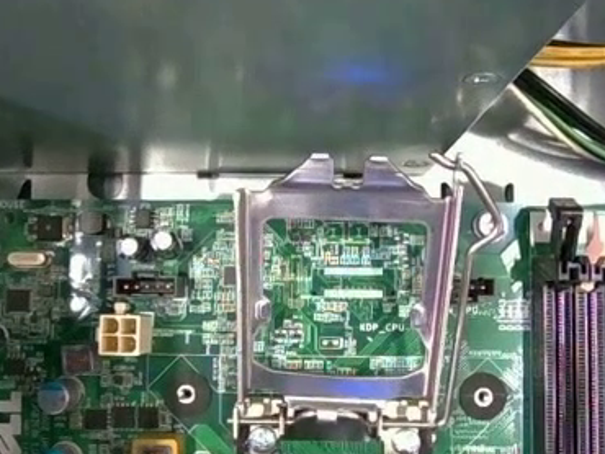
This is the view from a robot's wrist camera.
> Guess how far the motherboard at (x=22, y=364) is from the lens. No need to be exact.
Roughly 163 mm from the viewpoint.
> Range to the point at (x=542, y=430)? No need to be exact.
It's roughly 159 mm from the lens.
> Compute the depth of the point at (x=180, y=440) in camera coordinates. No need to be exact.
158 mm or so.
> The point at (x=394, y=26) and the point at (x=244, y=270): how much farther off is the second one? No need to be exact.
Looks like 71 mm.
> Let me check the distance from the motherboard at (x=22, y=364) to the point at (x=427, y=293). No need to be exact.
Best guess: 104 mm.
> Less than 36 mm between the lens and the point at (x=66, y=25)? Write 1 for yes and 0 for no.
0
